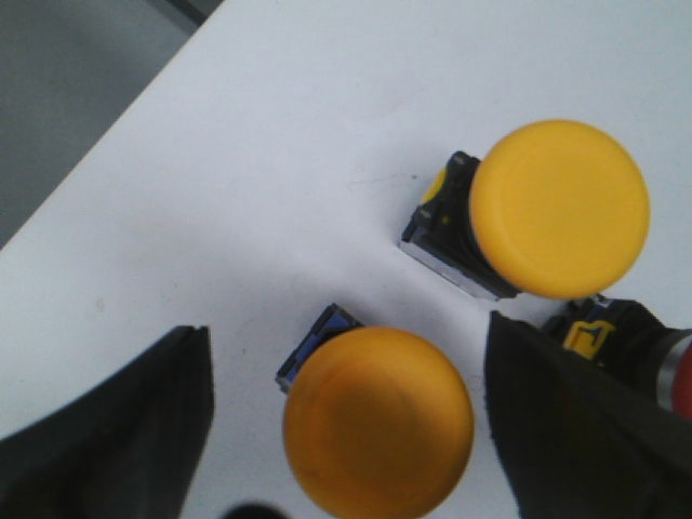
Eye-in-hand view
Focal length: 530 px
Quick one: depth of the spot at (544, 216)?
11.3 centimetres
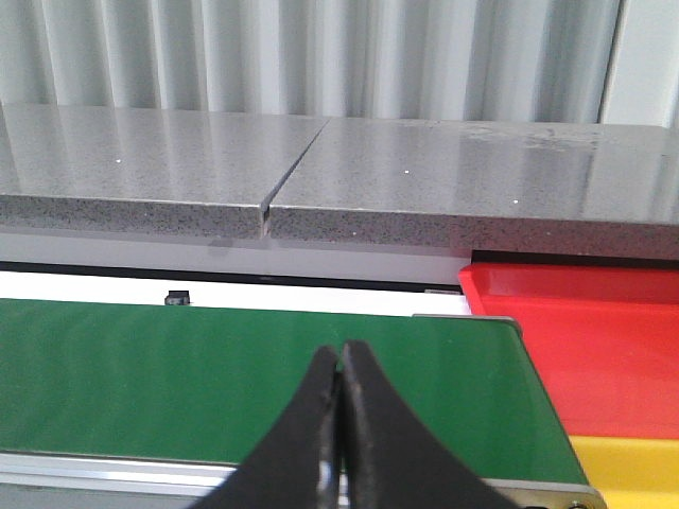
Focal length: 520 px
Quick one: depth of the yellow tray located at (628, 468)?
32.5 centimetres
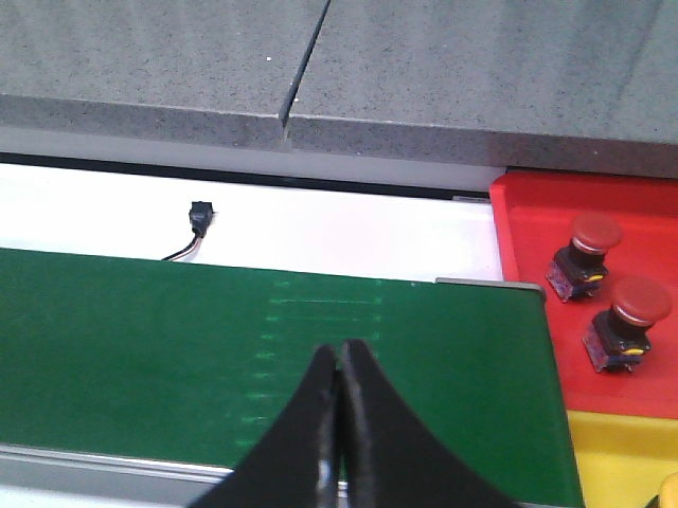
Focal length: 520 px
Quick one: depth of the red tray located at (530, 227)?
52.3 centimetres
